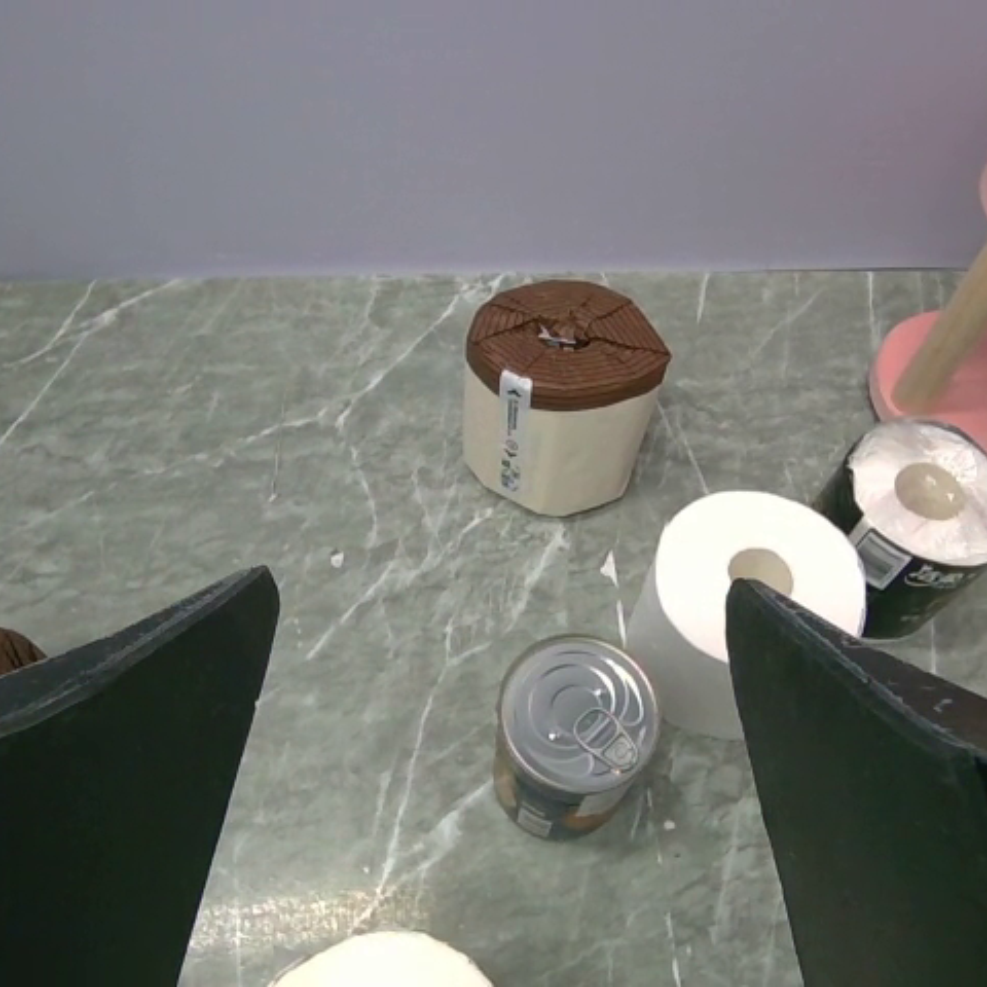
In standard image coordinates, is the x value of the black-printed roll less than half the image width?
no

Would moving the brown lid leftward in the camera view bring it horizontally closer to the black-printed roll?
no

